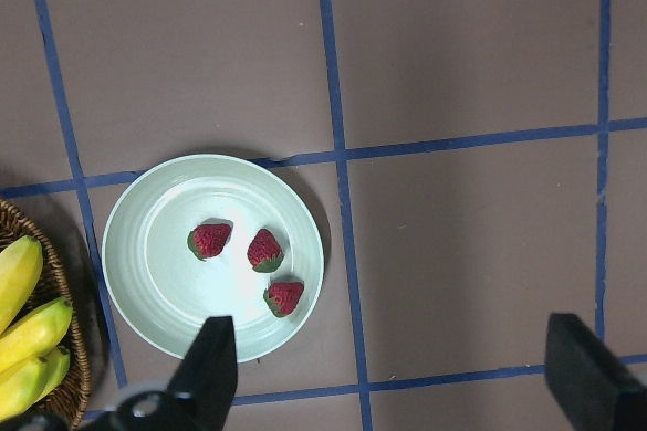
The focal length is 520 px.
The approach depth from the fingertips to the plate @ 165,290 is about 11.4 in.
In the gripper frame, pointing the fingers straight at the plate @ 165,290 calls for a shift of 7.4 in to the left and 4.2 in down.
